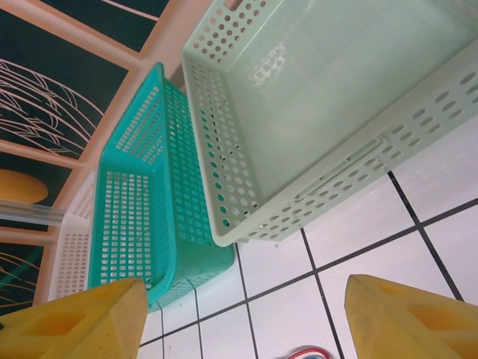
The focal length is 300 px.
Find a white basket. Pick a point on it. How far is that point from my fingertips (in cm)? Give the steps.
Where the fingertips would meet: at (245, 291), depth ≈ 9.3 cm
White basket: at (293, 80), depth ≈ 35.8 cm
Forward = object depth - fingertip depth = 35.8 - 9.3 = 26.5 cm
Right of the fingertips ≈ 6.4 cm
Down from the fingertips ≈ -15.9 cm
Total distance = sqrt(forward^2 + right^2 + down^2) = sqrt(26.5^2 + 6.4^2 + (-15.9)^2) = 31.6 cm
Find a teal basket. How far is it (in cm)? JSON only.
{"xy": [151, 229], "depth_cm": 54.1}
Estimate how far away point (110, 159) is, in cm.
57.8
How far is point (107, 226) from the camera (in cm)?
50.9
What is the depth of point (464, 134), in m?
0.210
